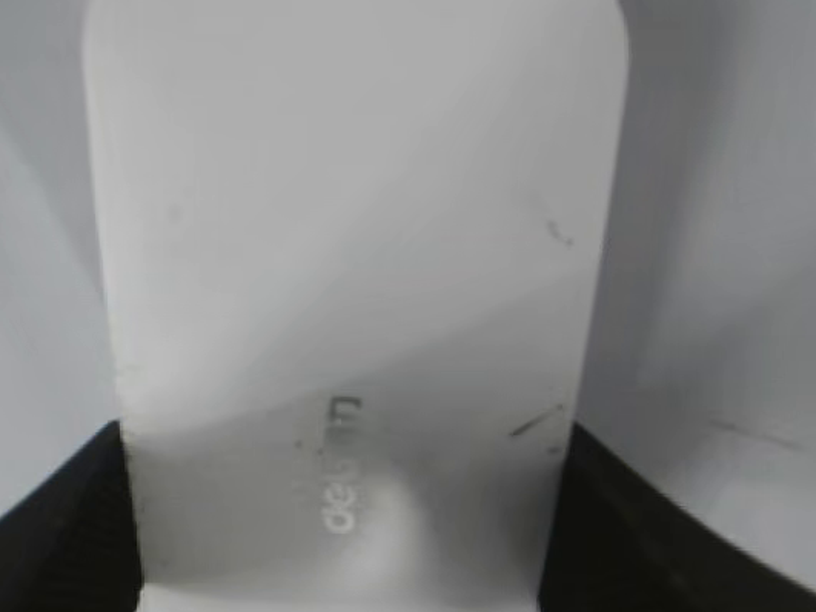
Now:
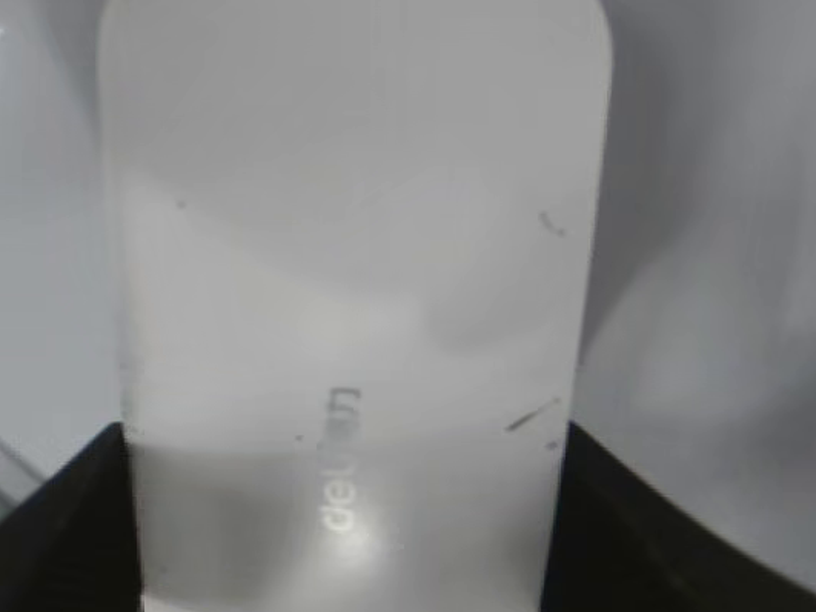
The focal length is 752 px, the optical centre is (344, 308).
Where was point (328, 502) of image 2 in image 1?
moved
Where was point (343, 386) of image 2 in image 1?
moved
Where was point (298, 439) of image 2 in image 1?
moved
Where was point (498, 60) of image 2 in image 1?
out of view
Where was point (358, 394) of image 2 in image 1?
moved
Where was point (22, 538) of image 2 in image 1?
on the gripper
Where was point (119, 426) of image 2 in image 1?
on the gripper
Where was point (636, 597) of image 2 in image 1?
on the gripper
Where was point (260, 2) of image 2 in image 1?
out of view
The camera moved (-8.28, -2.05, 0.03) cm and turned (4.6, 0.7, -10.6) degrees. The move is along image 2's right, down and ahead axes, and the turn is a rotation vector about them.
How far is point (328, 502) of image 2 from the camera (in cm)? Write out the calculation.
Same point in image 1: it moved, so can't triangulate
Depth by eye ≈ 10.2 cm
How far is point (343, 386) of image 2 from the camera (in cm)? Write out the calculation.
Same point in image 1: it moved, so can't triangulate
Depth by eye ≈ 9.6 cm
